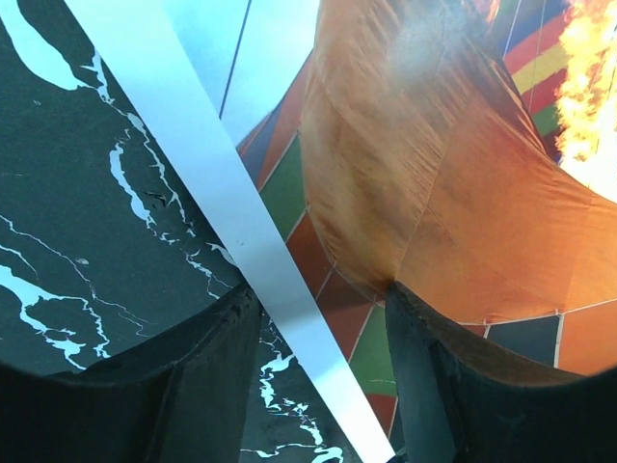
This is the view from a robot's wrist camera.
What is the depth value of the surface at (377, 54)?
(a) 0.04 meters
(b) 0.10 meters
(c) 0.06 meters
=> b
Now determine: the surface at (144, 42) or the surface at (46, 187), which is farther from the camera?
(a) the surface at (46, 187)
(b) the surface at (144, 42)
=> a
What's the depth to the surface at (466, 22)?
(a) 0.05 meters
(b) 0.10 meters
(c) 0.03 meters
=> b
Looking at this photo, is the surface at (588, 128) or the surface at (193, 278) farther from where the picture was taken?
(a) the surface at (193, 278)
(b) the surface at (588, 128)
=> a
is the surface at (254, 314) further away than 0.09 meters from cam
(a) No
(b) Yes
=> b
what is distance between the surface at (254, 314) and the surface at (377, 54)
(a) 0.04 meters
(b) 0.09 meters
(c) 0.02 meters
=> b
